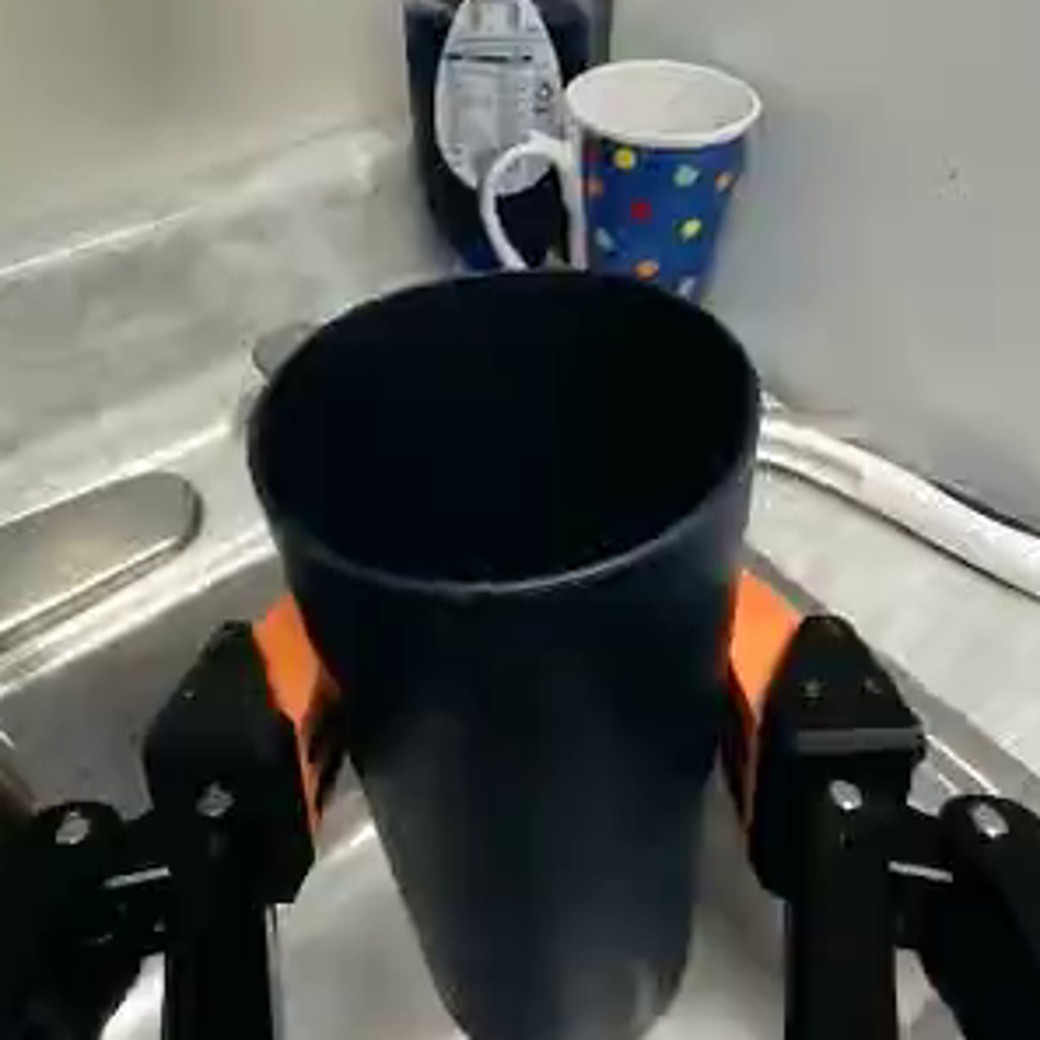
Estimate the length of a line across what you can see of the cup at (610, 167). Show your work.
Real size ≈ 10.3 cm
Edges: (504, 150), (732, 187)
Size in pixels = √((732 - 504)² + (187 - 150)²) = 231 px
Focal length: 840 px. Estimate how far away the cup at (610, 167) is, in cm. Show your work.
Depth = focal length · real size / size in pixels = 840 · 10.3 / 231 = 37.5 cm
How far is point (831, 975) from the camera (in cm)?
9.8
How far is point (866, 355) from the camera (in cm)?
40.4
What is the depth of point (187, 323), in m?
0.426
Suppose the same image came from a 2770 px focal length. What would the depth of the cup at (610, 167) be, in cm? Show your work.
Depth = focal length · real size / size in pixels = 2770 · 10.3 / 231 = 123.5 cm
